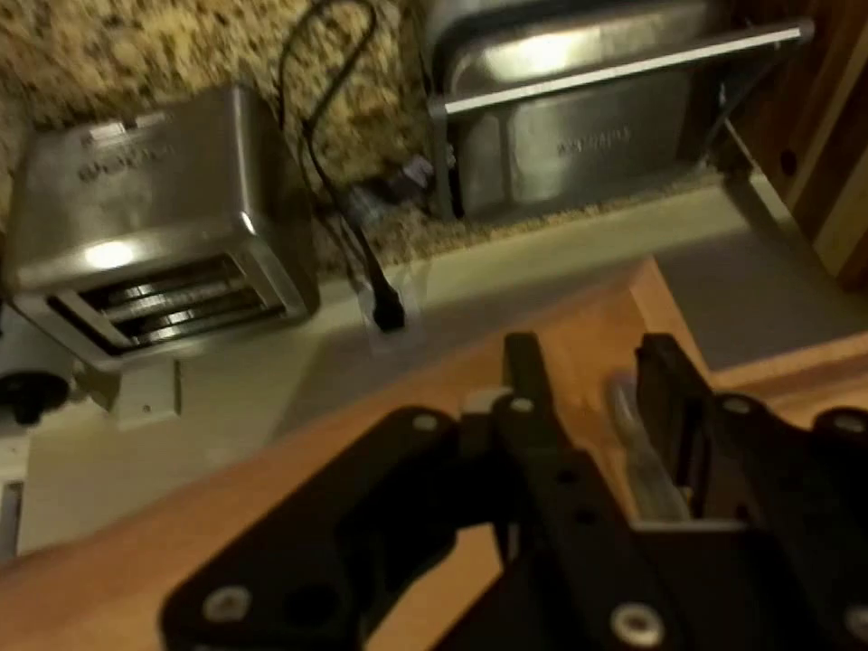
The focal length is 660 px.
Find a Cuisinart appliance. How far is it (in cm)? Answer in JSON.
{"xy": [158, 251], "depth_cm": 58.9}
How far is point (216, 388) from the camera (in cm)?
77.2
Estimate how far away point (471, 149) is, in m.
0.654
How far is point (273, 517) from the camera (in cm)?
9.5
